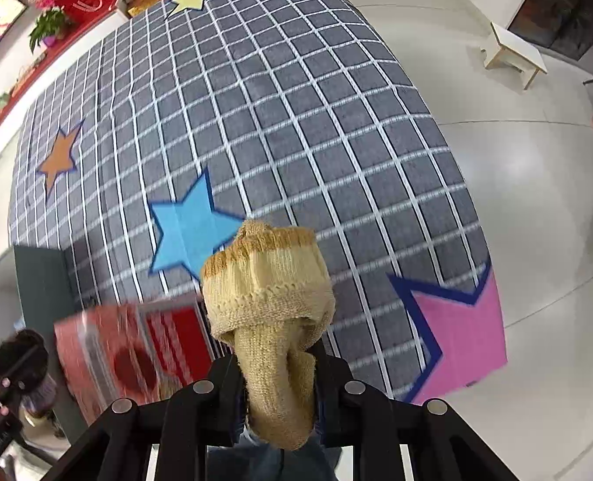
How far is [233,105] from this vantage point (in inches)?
11.09

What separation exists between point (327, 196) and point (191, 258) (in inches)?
6.01

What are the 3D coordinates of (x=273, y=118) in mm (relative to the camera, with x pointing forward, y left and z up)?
(274, 23, 134)

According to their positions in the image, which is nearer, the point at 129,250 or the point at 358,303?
the point at 358,303

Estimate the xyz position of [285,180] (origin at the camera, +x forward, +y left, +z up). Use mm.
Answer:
(265, 11, 60)

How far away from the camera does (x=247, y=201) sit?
266 mm

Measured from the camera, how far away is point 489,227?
30.02 inches

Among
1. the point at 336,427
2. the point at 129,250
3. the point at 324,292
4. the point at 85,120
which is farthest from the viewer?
the point at 85,120

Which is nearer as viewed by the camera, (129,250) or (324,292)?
(324,292)

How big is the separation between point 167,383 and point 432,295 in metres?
0.23

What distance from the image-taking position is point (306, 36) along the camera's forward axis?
28.0cm

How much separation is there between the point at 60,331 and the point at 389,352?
0.28 m

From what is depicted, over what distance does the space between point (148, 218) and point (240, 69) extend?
21.7 centimetres

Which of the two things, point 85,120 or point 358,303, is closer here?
point 358,303

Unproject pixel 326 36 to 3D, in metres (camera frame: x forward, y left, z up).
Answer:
(0.275, -0.044, 0.267)

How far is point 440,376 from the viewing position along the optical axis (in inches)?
8.63

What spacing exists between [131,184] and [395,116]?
0.32m

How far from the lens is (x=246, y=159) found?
0.27 m

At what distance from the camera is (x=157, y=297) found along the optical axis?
267 mm

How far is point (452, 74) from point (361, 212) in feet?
3.56

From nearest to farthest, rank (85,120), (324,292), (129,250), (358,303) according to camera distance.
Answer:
(324,292), (358,303), (129,250), (85,120)

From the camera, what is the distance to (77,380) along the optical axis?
0.11m

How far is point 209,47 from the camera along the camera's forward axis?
0.983 ft
